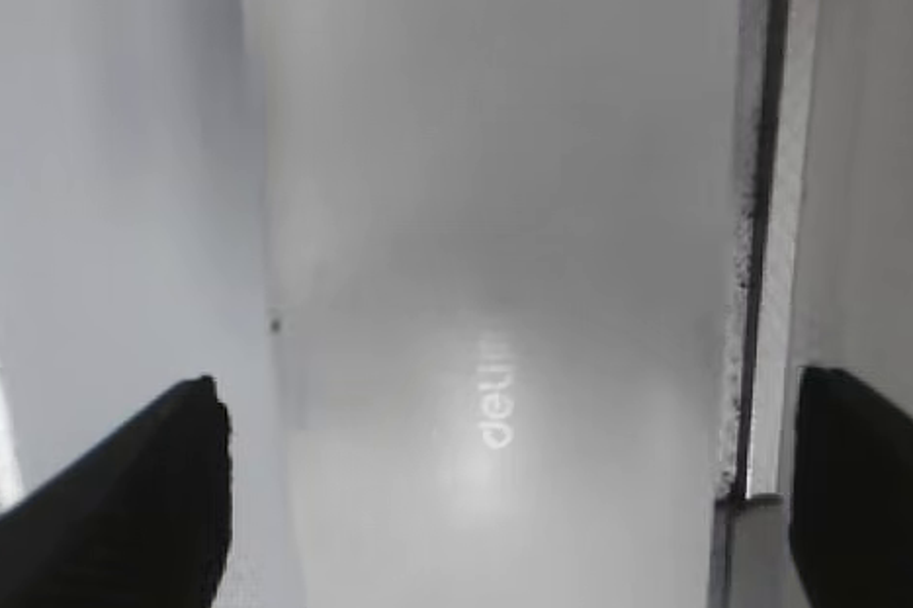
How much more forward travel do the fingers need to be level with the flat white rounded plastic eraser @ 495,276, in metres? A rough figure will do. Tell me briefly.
About 0.02 m, forward only.
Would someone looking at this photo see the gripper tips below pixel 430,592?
No.
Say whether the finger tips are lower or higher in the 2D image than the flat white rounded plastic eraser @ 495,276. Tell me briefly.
In the 2D image, the finger tips appear lower than the flat white rounded plastic eraser @ 495,276.
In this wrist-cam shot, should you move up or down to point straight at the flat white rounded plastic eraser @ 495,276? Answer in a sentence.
It has to go up to point at the flat white rounded plastic eraser @ 495,276.
